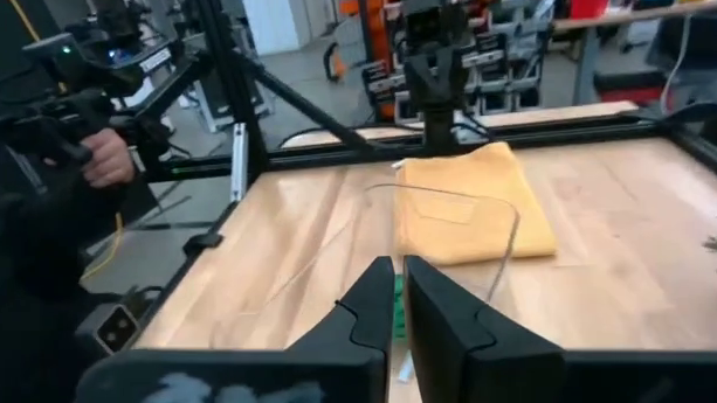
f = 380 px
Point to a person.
[54, 228]
